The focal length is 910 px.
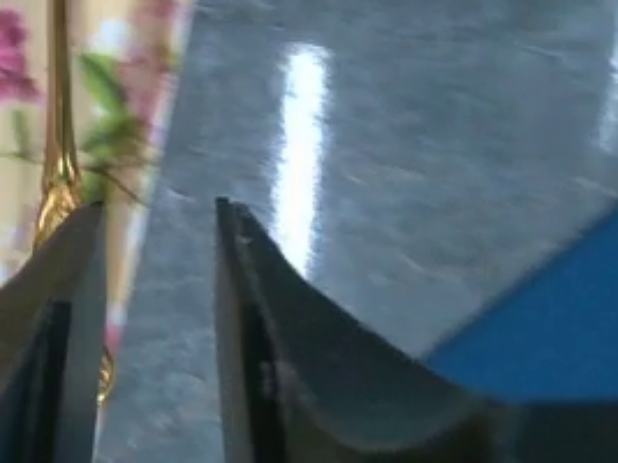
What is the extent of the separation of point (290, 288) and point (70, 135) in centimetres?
13.1

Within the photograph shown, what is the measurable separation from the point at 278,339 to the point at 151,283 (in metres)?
0.16

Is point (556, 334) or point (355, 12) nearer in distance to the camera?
point (355, 12)

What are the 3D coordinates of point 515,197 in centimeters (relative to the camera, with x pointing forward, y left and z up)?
(26.8, -5.7, 1.0)

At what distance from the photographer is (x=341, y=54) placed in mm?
241

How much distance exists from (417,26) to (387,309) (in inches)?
3.22

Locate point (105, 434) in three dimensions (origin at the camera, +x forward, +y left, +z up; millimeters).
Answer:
(267, 59, -59)

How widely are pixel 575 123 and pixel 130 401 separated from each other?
0.485ft

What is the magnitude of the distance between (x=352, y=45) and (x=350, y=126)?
22 millimetres

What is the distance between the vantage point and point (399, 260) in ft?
0.88

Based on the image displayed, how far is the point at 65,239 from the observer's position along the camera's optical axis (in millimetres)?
131

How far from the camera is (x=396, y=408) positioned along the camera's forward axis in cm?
8.0

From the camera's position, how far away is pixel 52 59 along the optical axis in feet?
0.72

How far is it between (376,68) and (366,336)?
0.504 feet

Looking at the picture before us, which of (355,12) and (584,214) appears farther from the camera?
(584,214)

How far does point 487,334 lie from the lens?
0.926 feet

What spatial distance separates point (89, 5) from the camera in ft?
0.71

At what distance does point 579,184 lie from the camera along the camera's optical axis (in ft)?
0.89

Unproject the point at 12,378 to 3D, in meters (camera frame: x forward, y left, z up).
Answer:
(0.085, 0.028, -0.014)

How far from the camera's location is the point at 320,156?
0.25 meters
